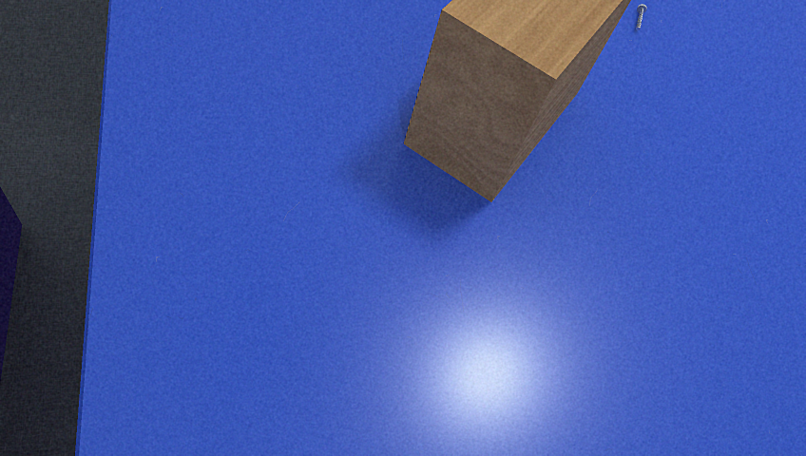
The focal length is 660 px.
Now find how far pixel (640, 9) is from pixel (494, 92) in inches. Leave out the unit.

9.5

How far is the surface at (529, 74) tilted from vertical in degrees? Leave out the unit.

0

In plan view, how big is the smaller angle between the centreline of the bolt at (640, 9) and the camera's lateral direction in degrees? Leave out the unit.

71

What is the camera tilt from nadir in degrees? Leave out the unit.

34

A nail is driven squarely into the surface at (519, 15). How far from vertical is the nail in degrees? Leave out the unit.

0

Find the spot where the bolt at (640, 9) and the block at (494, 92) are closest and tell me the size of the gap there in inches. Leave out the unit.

3.6

